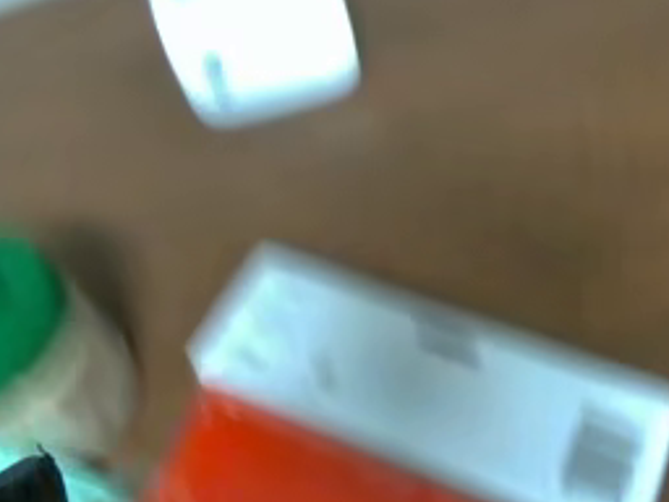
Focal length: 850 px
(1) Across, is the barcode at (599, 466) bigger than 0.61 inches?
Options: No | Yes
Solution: Yes
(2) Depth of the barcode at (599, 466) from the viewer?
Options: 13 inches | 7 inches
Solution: 13 inches
